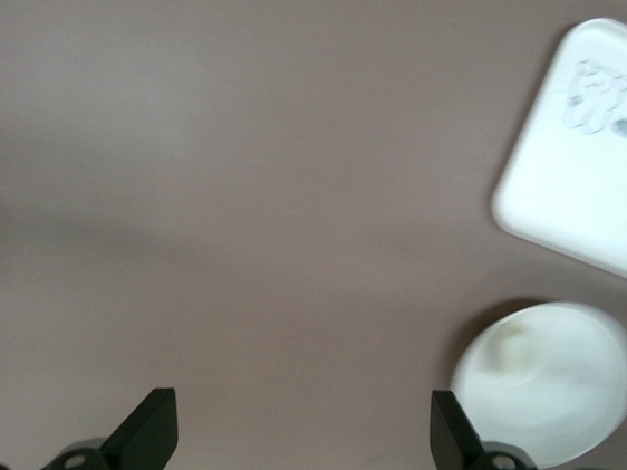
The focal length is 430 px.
The surface at (499, 343) is at a depth of 48 centimeters.
The distance from the surface at (499, 343) to the surface at (553, 336) is 6 centimeters.
The range from the camera to the surface at (620, 164) is 44 centimeters.
